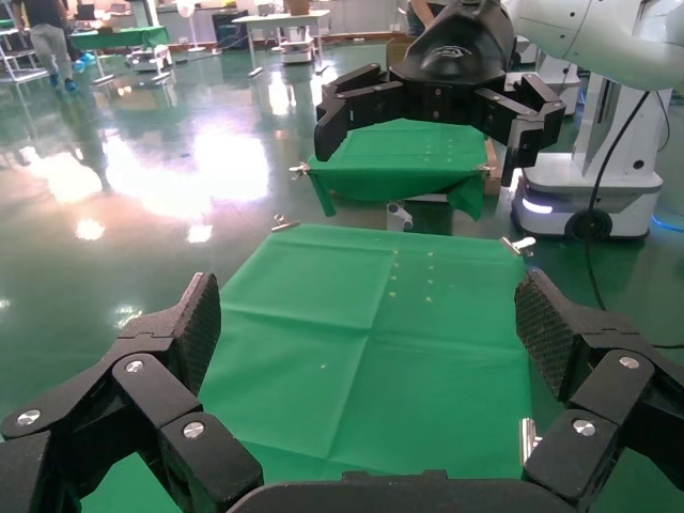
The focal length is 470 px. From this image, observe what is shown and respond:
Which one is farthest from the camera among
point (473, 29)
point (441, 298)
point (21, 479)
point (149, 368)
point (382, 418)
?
point (441, 298)

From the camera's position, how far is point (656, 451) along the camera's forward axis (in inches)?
3.99

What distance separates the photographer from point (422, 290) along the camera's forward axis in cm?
91.1

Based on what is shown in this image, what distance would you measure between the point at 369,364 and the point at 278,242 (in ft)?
1.340

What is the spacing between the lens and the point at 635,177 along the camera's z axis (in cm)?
147.1

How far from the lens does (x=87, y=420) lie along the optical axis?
9.7 centimetres

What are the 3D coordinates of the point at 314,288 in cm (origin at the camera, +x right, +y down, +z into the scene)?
(-5.4, 6.2, 91.0)

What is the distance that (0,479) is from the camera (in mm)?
77

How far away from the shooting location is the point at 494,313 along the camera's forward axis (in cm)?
85.6

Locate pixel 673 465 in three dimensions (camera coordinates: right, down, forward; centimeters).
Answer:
(7.2, 4.5, 10.0)

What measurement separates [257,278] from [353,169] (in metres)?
0.566

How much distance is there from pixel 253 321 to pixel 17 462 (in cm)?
75.1

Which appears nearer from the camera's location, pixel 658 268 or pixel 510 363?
pixel 510 363

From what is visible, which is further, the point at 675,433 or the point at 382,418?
the point at 382,418

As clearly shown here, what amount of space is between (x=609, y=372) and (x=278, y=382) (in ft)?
2.131

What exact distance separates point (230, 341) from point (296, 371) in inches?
5.20

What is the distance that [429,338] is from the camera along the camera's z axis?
799 millimetres

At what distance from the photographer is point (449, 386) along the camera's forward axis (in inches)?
27.93

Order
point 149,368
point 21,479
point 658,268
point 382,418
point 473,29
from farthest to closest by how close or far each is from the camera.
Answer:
point 658,268
point 382,418
point 473,29
point 149,368
point 21,479

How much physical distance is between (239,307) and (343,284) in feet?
0.675

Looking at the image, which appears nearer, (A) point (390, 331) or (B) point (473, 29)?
(B) point (473, 29)

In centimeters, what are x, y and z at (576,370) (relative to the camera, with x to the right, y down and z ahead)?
(6.1, 3.0, 12.1)

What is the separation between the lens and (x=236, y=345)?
770mm
